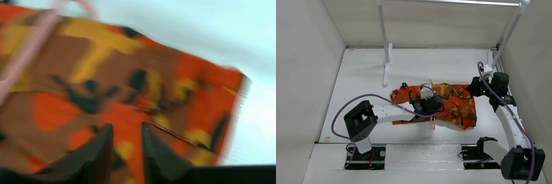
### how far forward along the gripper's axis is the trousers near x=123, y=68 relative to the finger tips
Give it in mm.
Roughly 114mm.

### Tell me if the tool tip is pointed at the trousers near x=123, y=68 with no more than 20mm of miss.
No.

